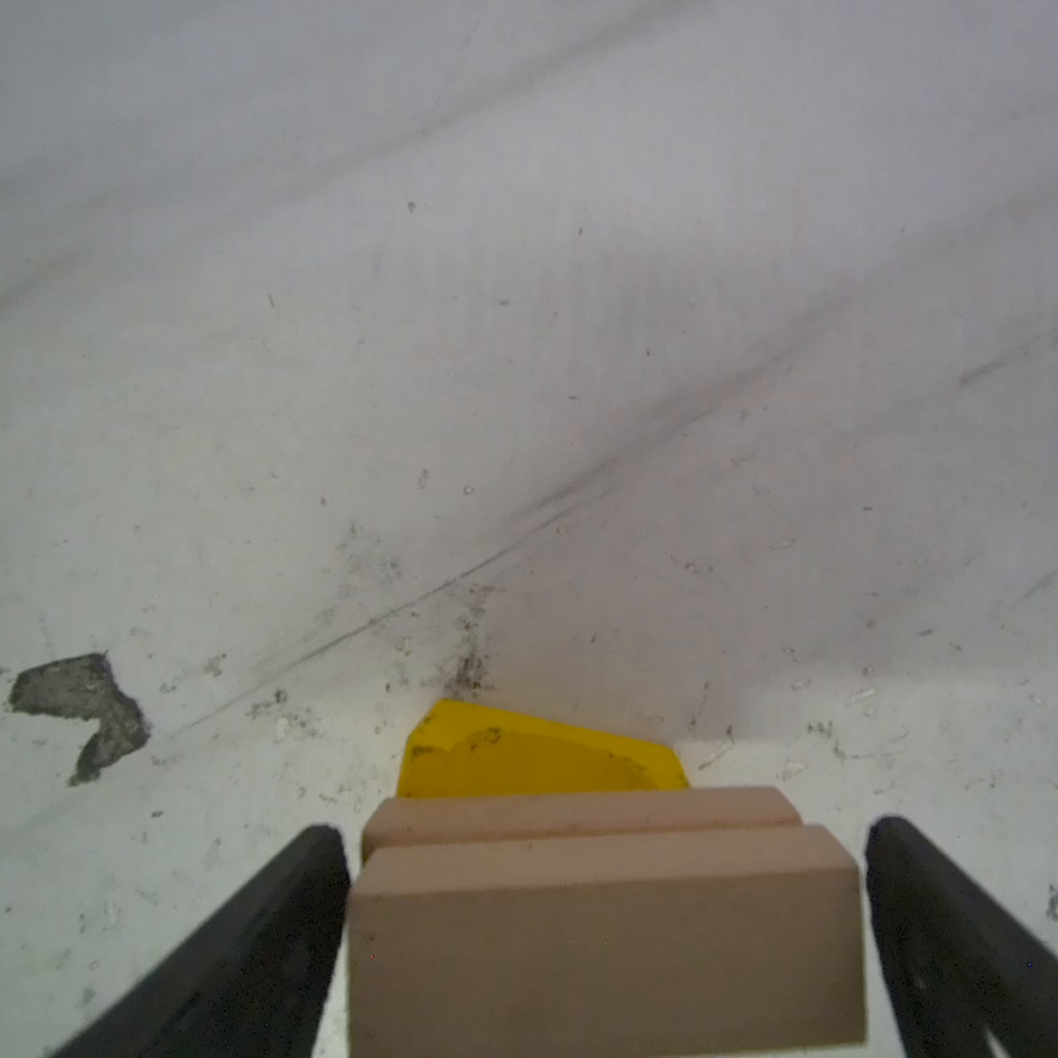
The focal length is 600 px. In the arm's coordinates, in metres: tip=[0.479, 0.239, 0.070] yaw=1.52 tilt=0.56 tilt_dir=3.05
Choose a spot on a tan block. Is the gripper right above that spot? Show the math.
Tan block: at (607, 945)
Spot straight below the gripper: (593, 852)
Gap right in the image ≈ 0.001 m
Gap up in the image ≈ -0.001 m
Image right, in the arm's axes = (cos(yaw), sin(yaw)) = (cos(1.52), sin(1.52)) = (0.051, 0.999)
Image up, in the arm's axes = (-sin(yaw), cos(yaw)) = (-0.999, 0.051)
Move = gap right · image right + gap up · image up = 0.001 · (0.051, 0.999) + (-0.001) · (-0.999, 0.051) = (0.001, 0.001) m
Goal = tip + move = (0.479, 0.239) + (0.001, 0.001) = (0.480, 0.240) m
Distance to move = √(0.001² + 0.001²) = 0.001 m
Lined up (within 0.02 m)? 0.001 < 0.02, so yes
